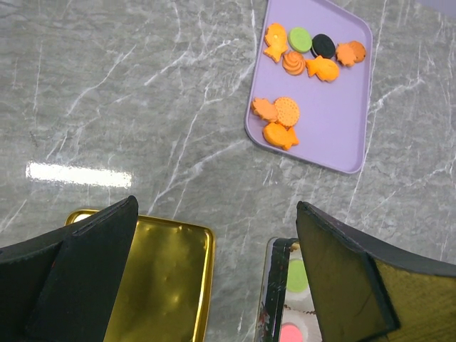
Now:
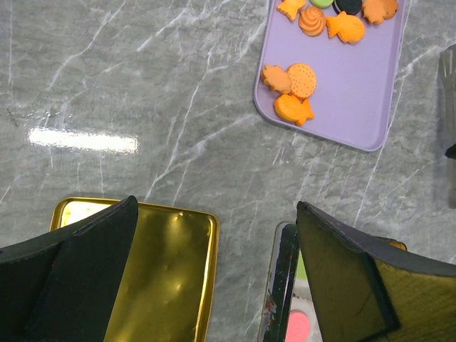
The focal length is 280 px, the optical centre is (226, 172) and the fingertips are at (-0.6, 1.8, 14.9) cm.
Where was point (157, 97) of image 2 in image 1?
[160, 124]
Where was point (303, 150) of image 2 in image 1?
[290, 172]
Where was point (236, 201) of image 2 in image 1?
[230, 218]
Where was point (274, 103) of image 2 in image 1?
[263, 130]
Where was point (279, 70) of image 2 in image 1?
[267, 102]
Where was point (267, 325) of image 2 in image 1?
[261, 337]
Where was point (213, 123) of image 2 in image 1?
[209, 147]
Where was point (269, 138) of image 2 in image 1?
[259, 161]
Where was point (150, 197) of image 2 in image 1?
[152, 212]
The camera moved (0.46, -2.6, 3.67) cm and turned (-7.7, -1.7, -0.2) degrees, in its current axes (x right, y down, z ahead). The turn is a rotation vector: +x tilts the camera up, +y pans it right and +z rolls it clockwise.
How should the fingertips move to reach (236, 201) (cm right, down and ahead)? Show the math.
Match in image 1: (230, 218)
Lens distortion: small
Without the rotation = (230, 218) rotated by (7.7, 1.7, 0.2) degrees = (238, 180)
Disparity in y = 180 - 201 = -21 px
Pixels from centre = 180 - 172 = 8 px
Depth = (focal length · move down - pixels from centre · move ahead) / disparity = (280 · (-2.6) - 8 · 3.67) / (-21) = (-728 - 29.36) / (-21) = -757.36 / (-21) = 36.1 cm
Right of the camera = (x - centre x) · depth / focal length = (236 - 226) · 36.1 / 280 = 1.3 cm
Down from the camera = (y - centre y) · depth / focal length = (201 - 172) · 36.1 / 280 = 3.7 cm
From the fingertips = (right, down, depth) - fingertips = (1.3, 3.7, 36.1) - (-0.6, 1.8, 14.9) = (1.9, 1.9, 21.2) cm
Would closing now pinch that exact spot? no
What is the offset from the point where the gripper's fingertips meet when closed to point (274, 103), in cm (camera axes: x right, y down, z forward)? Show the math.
Match in image 1: (263, 130)
Lens distortion: small, but there's too little parallax to triangulate reliably
Depth by eye ≈ 36.0 cm
Right of the camera = (x - centre x) · depth / focal length = (274 - 226) · 36.0 / 280 = 6.2 cm
Down from the camera = (y - centre y) · depth / focal length = (103 - 172) · 36.0 / 280 = -8.9 cm
From the fingertips = (right, down, depth) - fingertips = (6.2, -8.9, 36.0) - (-0.6, 1.8, 14.9) = (6.8, -10.7, 21.1) cm
Would closing now pinch that exact spot? no
